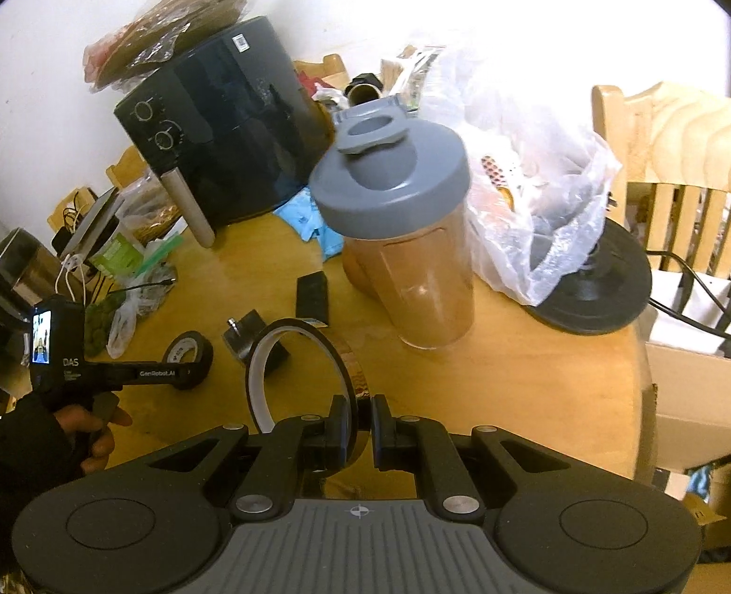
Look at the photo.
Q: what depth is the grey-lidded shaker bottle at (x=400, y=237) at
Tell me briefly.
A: About 18.3 cm.
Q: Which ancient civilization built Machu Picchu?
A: The Inca.
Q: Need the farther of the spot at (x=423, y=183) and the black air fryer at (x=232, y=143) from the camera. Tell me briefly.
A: The black air fryer at (x=232, y=143), by depth.
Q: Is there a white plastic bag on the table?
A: Yes, there is.
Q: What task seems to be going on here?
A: Picking up or placing a roll of tape.
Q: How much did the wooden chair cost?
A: The photo can't tell me that.
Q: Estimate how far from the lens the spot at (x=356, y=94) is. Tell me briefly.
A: It's about 32.4 cm away.
